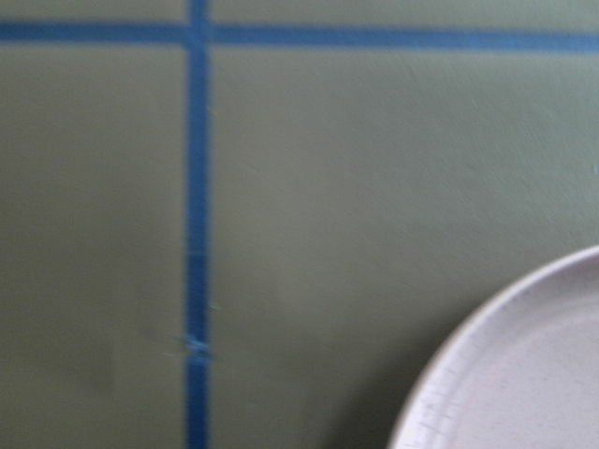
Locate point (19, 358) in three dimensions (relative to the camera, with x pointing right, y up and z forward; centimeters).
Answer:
(-13.5, -6.3, 20.8)

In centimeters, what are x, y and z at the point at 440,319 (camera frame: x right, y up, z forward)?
(7.1, -4.7, 22.0)

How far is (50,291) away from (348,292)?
145mm

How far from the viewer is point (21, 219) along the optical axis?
20.9 centimetres

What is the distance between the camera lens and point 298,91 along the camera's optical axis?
217 millimetres

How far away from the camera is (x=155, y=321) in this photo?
211mm

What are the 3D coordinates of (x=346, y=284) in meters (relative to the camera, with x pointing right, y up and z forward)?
(0.023, -0.029, 0.217)

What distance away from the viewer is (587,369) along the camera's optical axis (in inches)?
8.24

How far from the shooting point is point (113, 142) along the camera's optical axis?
0.21m

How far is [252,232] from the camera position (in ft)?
0.70

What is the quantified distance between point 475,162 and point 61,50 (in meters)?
0.21

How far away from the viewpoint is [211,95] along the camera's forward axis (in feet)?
0.70

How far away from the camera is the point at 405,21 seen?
220 mm

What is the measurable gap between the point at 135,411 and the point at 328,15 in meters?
0.22

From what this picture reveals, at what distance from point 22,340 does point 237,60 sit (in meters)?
0.17

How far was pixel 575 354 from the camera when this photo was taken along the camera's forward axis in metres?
0.21

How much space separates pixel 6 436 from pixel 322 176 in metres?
0.20

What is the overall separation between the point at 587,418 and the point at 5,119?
0.32 m
